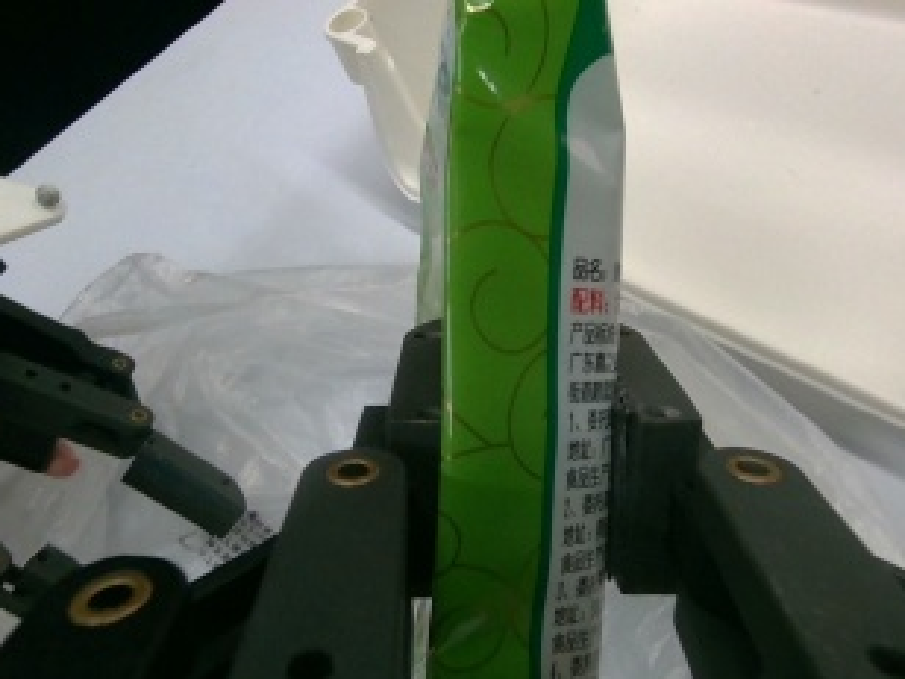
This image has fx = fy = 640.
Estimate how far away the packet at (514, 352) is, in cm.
7.4
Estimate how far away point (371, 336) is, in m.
0.277
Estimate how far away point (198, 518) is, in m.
0.232
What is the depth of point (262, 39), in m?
0.429
